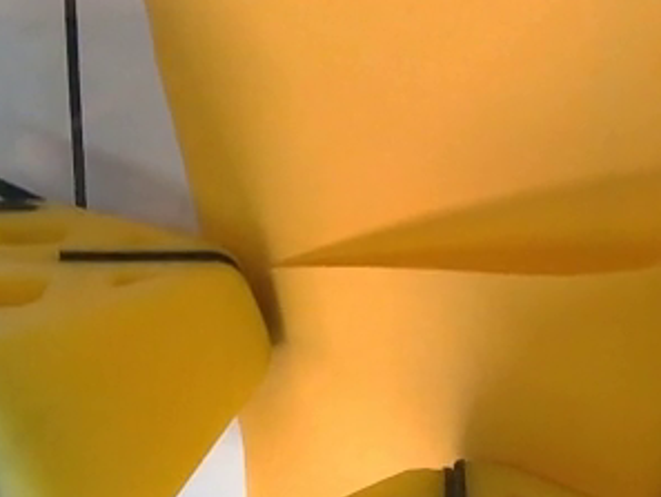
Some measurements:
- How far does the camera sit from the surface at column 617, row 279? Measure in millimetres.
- 77 millimetres
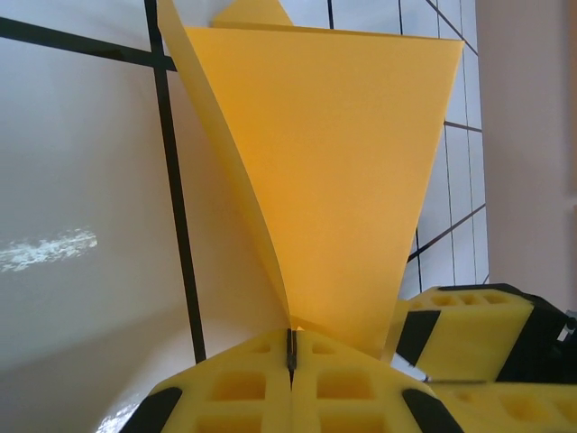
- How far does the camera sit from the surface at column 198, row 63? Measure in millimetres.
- 82 millimetres
